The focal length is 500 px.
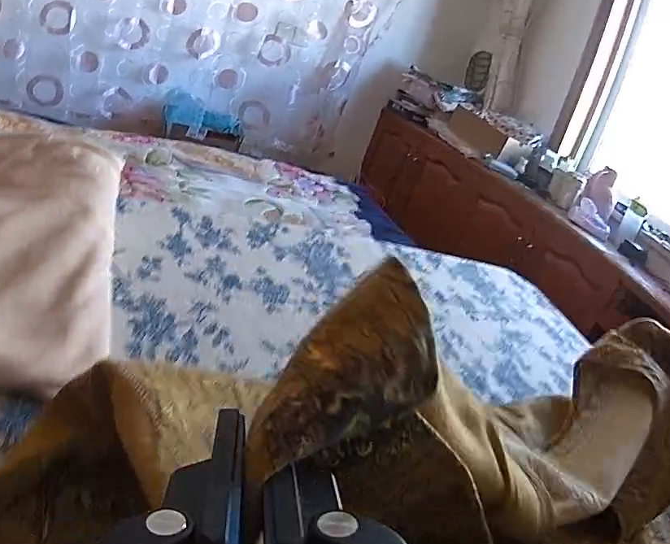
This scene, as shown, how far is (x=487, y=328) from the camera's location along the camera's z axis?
0.47m

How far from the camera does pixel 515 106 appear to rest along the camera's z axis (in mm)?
2182

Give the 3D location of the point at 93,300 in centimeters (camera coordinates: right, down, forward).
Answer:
(-13.5, 1.5, 25.8)

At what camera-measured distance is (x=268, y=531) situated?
77 millimetres

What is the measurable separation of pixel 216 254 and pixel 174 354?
0.13m

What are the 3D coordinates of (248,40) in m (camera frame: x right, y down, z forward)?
(-0.332, -0.980, 1.938)

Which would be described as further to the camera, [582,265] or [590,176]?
[590,176]

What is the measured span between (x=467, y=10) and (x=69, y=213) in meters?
2.52

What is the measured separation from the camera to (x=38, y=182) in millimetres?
306

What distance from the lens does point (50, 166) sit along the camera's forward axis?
324 millimetres

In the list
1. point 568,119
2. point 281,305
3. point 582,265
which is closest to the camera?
point 281,305

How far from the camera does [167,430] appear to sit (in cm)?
12.8

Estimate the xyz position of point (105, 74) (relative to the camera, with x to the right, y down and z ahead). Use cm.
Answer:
(-88.6, -81.1, 175.3)

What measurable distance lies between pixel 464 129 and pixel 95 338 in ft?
6.49

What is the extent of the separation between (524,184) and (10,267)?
1.91 meters

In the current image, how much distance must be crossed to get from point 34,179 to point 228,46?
1848 mm

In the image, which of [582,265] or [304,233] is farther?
[582,265]

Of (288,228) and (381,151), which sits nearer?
(288,228)

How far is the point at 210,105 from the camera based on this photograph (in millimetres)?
2013

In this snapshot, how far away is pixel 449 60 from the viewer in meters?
2.38

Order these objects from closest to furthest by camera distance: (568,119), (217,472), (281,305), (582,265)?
(217,472) → (281,305) → (582,265) → (568,119)

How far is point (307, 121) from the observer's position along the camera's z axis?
2.23 m

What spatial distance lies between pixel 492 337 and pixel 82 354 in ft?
1.20
